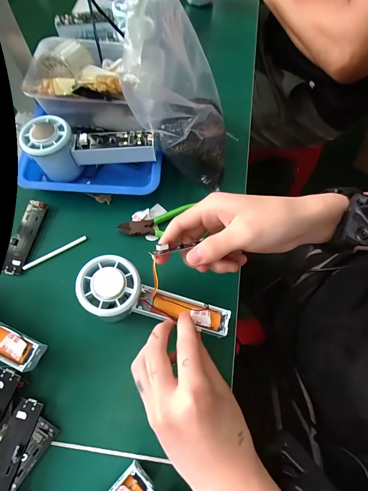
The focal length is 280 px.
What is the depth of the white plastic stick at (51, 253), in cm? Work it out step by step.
Edges: (22, 269), (86, 237)
Physical span: about 8.5 cm
Span in the image = sqrt((86 - 22)^2 + (269 - 237)^2) = 72 px
Distance = focal length * physical span / span in the image = 280 * 8.5 / 72 = 33.1 cm
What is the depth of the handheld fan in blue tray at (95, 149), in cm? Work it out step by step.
Edges: (18, 138), (156, 161)
Physical span: about 17.4 cm
Span in the image = sqrt((156 - 18)^2 + (161 - 138)^2) = 140 px
Distance = focal length * physical span / span in the image = 280 * 17.4 / 140 = 34.8 cm
